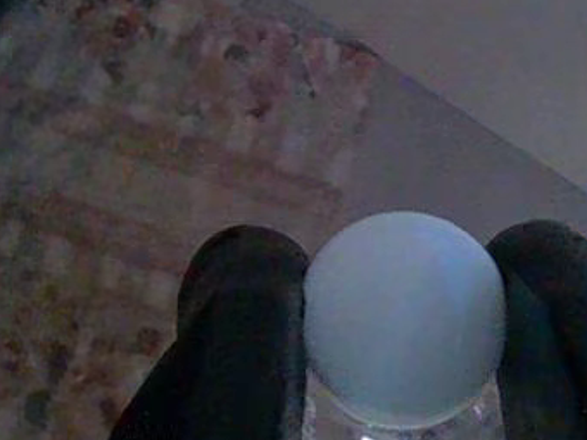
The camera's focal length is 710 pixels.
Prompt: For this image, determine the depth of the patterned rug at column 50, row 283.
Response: The distance between the lens and the patterned rug at column 50, row 283 is 691 mm.

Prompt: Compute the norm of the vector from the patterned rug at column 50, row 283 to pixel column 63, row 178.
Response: The patterned rug at column 50, row 283 and pixel column 63, row 178 are 103 mm apart.

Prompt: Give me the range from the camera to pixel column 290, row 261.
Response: In camera coordinates, pixel column 290, row 261 has a depth of 89 mm.

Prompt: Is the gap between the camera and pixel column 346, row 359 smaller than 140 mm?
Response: yes

